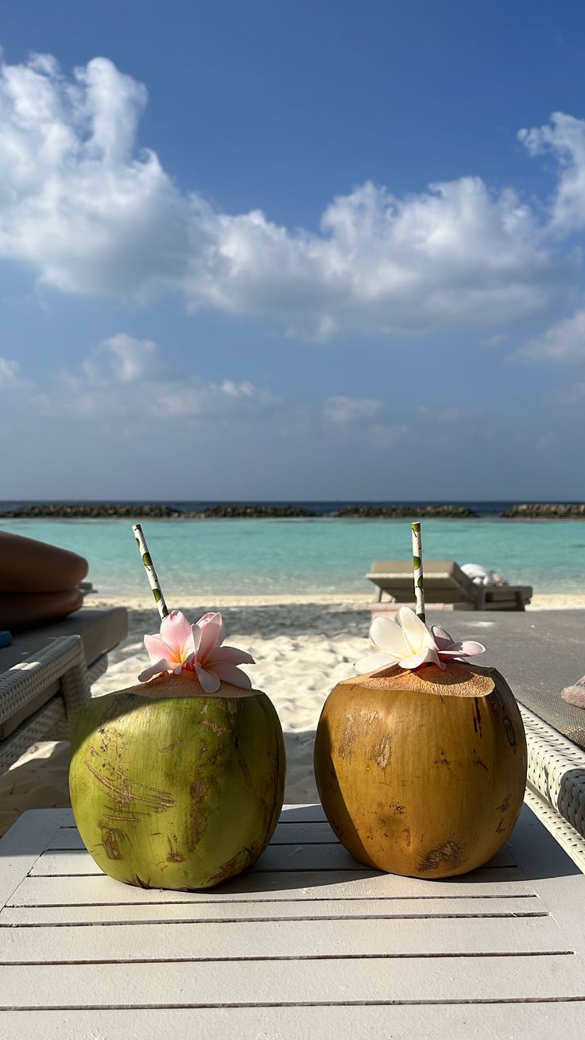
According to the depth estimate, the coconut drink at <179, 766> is 65.6 cm from the camera.
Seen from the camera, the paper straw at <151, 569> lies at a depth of 71.9 cm.
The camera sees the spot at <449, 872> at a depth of 69.4 cm.
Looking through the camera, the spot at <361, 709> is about 69.4 cm away.
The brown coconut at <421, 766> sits 66.6 cm from the camera.
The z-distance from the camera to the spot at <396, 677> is 70.7 cm.
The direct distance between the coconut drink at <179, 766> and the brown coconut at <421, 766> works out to 17.2 cm.
